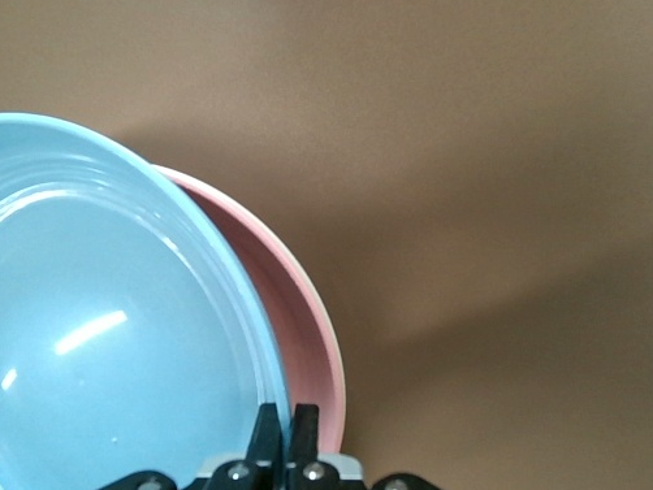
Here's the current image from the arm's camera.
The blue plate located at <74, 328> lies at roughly one hundred sixty-seven millimetres from the camera.
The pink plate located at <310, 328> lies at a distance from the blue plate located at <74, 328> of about eighty-six millimetres.
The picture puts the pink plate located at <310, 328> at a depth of two hundred three millimetres.
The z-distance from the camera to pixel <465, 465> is two hundred twenty-eight millimetres.
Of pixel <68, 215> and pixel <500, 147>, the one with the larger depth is pixel <500, 147>.
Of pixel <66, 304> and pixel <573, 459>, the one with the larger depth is pixel <573, 459>.
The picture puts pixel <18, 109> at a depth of two hundred thirty-three millimetres.
